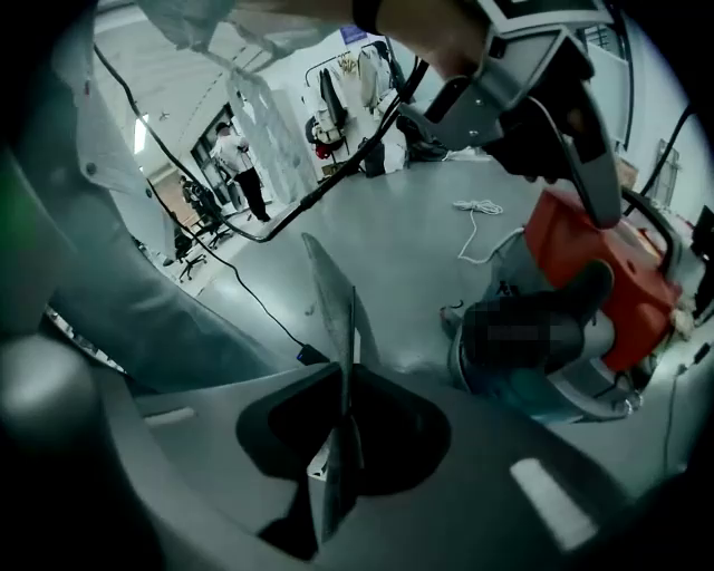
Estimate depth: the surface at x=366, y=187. 159.6 centimeters
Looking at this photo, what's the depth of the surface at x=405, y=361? 45.0 centimeters
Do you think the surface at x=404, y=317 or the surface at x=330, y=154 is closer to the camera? the surface at x=404, y=317
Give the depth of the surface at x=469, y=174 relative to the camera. 128.5 centimeters
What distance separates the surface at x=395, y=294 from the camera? 62.2 centimeters
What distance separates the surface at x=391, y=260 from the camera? 75.8 centimeters
